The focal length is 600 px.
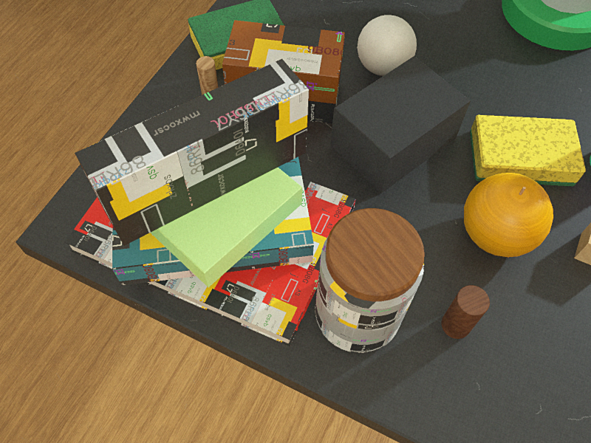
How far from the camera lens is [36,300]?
1.546m

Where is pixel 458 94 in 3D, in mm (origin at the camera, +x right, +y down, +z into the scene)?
(166, -130, 609)

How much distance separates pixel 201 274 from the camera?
496 millimetres

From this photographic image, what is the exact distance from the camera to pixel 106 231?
57.7cm

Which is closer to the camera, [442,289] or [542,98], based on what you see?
[442,289]

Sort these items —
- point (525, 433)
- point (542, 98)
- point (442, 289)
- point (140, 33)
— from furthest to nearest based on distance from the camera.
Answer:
point (140, 33), point (542, 98), point (442, 289), point (525, 433)

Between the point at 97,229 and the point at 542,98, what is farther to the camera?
the point at 542,98

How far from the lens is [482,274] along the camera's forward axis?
22.79 inches

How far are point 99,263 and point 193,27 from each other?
0.302 metres

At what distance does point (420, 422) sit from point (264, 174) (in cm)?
25.2

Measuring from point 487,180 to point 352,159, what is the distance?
141mm

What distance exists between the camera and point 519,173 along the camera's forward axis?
61.5 centimetres

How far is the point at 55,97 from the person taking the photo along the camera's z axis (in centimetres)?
188.5

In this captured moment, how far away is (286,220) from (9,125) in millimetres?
1574

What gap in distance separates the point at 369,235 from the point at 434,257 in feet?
0.532

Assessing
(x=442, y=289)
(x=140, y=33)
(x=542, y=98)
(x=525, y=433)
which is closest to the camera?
(x=525, y=433)

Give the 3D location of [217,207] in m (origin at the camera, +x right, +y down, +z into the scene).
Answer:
(-0.067, -0.012, 0.516)

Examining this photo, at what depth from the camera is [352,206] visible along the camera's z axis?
1.951ft

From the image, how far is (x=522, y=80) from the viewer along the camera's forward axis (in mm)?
705

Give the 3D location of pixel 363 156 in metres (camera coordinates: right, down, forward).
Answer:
(0.069, -0.066, 0.607)

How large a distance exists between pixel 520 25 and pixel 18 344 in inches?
52.78

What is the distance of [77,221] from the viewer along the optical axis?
60.3cm
